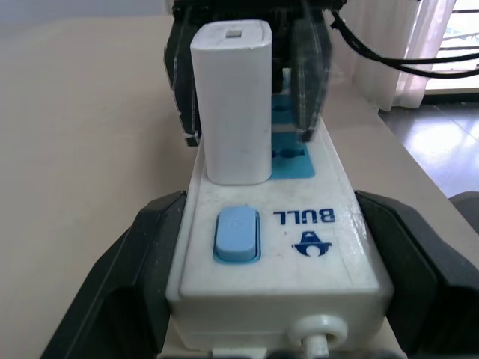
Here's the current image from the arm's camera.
Tell me how long the white charger is, end to end. Give it in mm. Roughly is fine. Just the number.
54
Set the gripper width for the white charger: how wide is it in mm? Roughly is fine. Just the number.
22
I need the actual distance from the white charger to the blue switch, not the on-screen one. Give it in mm. Roughly is fine. Just the number.
37
